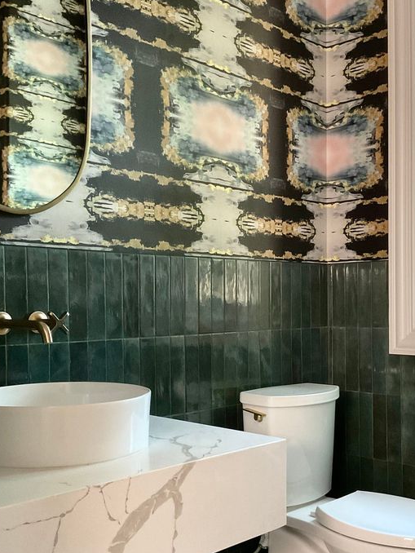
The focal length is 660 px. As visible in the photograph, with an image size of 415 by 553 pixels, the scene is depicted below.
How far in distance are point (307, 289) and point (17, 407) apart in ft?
4.79

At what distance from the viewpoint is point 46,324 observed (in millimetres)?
1585

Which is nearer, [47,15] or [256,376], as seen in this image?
[47,15]

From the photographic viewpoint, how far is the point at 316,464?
7.10 ft

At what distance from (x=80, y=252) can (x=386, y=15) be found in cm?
147

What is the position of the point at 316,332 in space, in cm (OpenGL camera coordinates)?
(42, -22, -252)

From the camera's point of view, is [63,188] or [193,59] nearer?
[63,188]

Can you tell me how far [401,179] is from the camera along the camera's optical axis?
2.32 m

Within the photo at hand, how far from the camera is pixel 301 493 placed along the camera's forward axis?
2.11 meters

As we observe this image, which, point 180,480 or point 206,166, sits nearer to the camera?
point 180,480

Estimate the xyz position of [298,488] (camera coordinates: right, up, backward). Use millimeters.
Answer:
(297, -698, -2105)

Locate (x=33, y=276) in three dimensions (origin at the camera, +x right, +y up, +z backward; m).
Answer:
(-0.44, 0.00, -1.68)

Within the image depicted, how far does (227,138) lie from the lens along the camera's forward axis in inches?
87.8

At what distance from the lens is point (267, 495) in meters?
1.43

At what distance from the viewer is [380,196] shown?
2401mm

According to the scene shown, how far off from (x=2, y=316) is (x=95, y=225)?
38 cm

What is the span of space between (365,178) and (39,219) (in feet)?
4.20

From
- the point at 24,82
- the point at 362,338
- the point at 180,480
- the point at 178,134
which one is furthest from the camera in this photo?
the point at 362,338

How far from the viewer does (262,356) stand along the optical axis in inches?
90.3

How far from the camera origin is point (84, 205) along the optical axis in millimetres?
1809

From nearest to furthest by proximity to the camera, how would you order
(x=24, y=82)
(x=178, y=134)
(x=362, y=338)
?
(x=24, y=82)
(x=178, y=134)
(x=362, y=338)

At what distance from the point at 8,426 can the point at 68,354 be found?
49cm

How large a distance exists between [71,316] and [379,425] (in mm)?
1248
